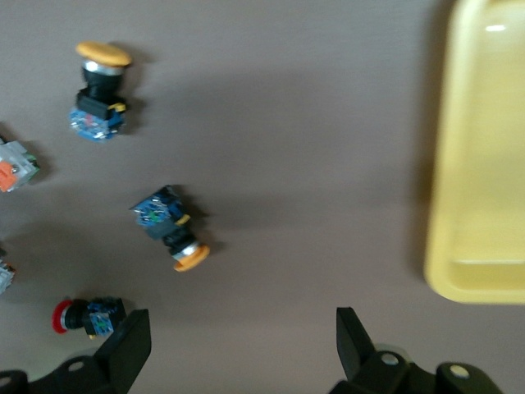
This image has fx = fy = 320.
forward fingertip travel left to the yellow tray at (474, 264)	5 inches
sideways alignment to the yellow tray	right: 8 inches
